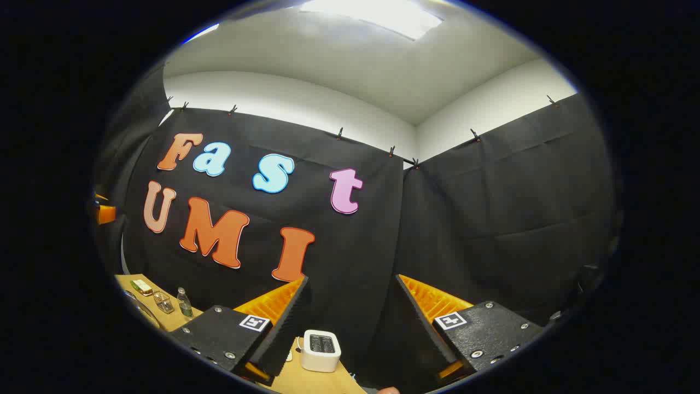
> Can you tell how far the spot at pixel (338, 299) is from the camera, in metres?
0.803m.
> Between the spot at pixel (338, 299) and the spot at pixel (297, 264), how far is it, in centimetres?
31.1cm.
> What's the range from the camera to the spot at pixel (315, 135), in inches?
40.5in.
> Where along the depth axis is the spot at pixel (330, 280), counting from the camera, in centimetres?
82.8cm.
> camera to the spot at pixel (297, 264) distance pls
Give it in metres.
0.796m.
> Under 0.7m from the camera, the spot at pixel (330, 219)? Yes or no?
No.
